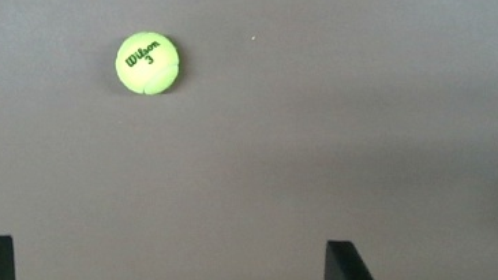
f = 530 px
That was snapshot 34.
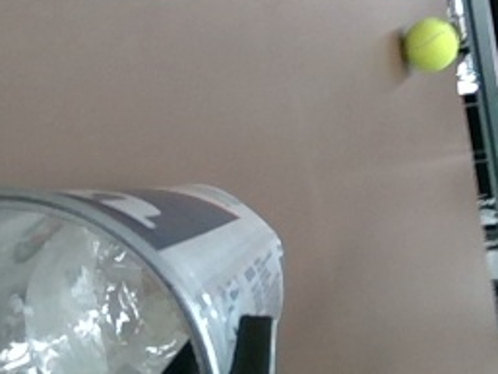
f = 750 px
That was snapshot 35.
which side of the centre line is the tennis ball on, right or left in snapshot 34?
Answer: left
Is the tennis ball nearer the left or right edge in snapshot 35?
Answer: right
